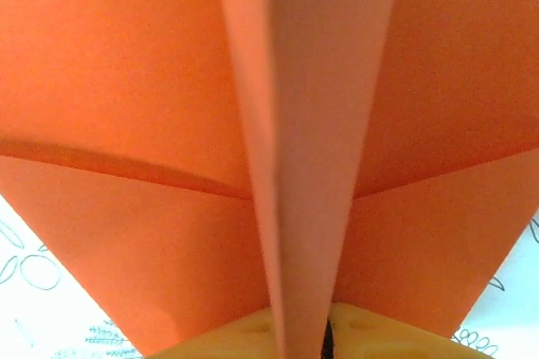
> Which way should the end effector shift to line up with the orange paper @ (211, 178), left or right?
left
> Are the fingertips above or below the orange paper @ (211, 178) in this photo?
below
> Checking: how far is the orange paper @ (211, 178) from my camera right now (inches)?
2.7 inches
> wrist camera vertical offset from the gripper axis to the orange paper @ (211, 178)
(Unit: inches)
up by 1.6 inches
